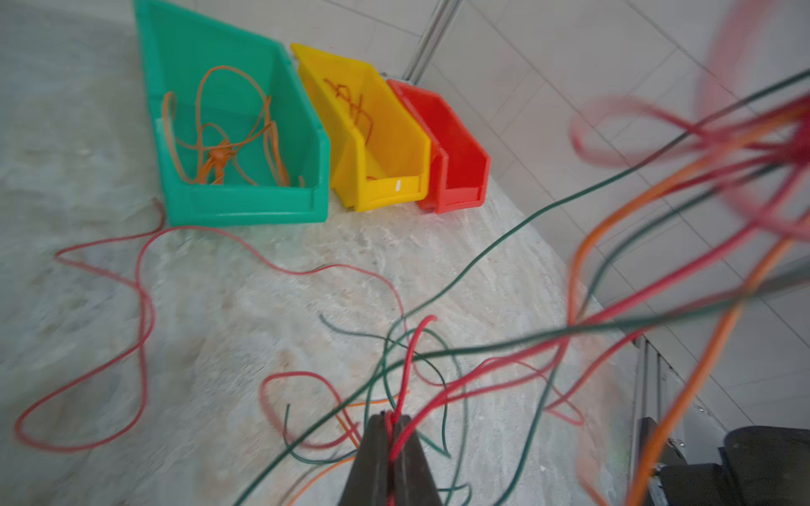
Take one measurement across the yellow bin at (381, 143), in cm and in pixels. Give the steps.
Actual span ≈ 18.3 cm
Edges: (350, 59), (391, 204)
Apparent span = √((391 − 350)² + (204 − 59)²) = 151 px
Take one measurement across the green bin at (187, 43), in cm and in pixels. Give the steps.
Actual span ≈ 18.0 cm
Edges: (224, 24), (252, 224)
Apparent span = √((252 − 224)² + (224 − 24)²) = 202 px
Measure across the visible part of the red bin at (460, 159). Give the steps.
Actual span ≈ 18.5 cm
Edges: (431, 91), (460, 209)
Apparent span = √((460 − 431)² + (209 − 91)²) = 122 px
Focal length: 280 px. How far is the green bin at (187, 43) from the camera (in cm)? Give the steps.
Depth = focal length × actual span ÷ apparent span = 280 × 18.0 ÷ 202 = 25.0 cm
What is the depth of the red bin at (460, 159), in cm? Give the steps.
Depth = focal length × actual span ÷ apparent span = 280 × 18.5 ÷ 122 = 42.5 cm
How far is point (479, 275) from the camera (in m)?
0.390
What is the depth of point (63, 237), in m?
0.184
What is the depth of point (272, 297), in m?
0.232
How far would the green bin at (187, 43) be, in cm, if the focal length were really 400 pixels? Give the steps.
Depth = focal length × actual span ÷ apparent span = 400 × 18.0 ÷ 202 = 35.6 cm
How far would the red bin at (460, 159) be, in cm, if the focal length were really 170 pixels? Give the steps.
Depth = focal length × actual span ÷ apparent span = 170 × 18.5 ÷ 122 = 25.8 cm
